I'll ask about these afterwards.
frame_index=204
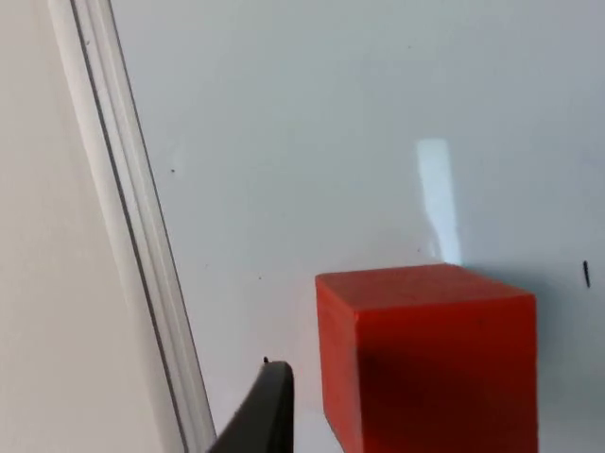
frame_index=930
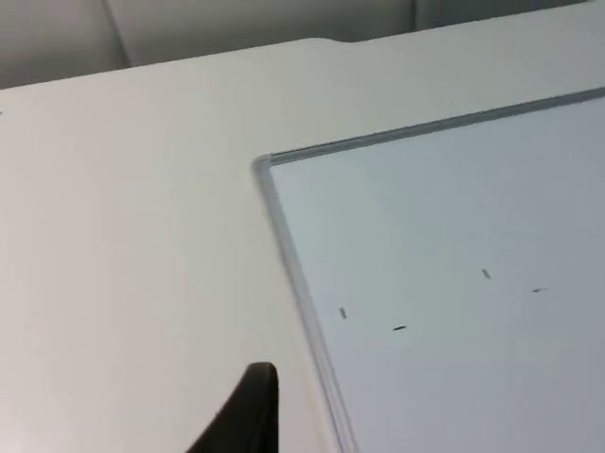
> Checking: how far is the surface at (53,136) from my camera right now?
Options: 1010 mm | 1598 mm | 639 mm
639 mm
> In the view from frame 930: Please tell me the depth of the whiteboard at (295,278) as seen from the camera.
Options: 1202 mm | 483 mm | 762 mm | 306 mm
483 mm
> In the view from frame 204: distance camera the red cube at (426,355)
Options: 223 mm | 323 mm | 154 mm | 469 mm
154 mm
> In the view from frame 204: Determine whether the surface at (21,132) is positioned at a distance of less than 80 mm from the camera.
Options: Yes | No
No
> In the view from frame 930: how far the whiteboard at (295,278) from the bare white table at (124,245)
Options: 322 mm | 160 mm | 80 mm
160 mm
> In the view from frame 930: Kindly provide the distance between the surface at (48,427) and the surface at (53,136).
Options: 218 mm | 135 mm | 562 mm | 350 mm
350 mm
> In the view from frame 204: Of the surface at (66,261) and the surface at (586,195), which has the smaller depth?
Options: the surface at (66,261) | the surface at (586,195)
the surface at (66,261)
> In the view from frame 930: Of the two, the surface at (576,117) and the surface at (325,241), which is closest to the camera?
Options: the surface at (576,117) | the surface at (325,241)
the surface at (325,241)
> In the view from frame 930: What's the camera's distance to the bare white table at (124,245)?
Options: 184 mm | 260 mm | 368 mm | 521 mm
521 mm
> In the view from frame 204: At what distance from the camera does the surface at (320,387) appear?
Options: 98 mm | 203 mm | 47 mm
203 mm
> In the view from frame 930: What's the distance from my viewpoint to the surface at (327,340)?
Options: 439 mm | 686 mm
439 mm
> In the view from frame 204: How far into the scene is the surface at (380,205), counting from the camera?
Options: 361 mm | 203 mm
203 mm
